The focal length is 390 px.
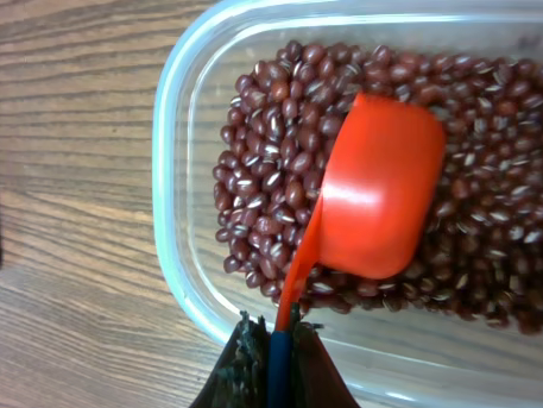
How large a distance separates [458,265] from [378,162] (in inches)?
2.14

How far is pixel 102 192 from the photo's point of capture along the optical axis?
23.1cm

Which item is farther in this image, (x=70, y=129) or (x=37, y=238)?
(x=37, y=238)

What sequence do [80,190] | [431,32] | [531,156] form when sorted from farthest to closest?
[80,190]
[431,32]
[531,156]

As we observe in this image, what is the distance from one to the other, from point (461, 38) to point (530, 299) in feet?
0.34

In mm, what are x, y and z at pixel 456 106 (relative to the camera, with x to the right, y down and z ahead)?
(65, -34, 132)

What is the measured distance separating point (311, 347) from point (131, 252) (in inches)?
7.09

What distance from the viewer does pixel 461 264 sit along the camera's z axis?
0.445ft

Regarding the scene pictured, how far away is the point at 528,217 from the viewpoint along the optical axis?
4.97 inches

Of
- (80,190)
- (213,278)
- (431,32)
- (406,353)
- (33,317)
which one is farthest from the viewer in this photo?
(33,317)

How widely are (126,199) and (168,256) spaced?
0.04 m

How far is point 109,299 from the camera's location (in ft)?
0.80

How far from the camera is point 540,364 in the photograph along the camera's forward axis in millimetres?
164

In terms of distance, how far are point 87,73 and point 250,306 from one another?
158 millimetres

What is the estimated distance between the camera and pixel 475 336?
17.1 cm

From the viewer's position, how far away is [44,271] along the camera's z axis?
10.25 inches

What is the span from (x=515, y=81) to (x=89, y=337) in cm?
27.1

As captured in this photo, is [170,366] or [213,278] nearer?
[213,278]

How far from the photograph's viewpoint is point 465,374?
0.576 feet

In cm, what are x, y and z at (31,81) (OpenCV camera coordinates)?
(-14.4, -7.3, 23.4)

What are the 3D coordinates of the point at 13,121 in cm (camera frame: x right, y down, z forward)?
(-16.1, -5.1, 24.5)

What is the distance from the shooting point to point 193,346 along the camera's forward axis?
0.750ft

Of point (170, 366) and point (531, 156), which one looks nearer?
point (531, 156)
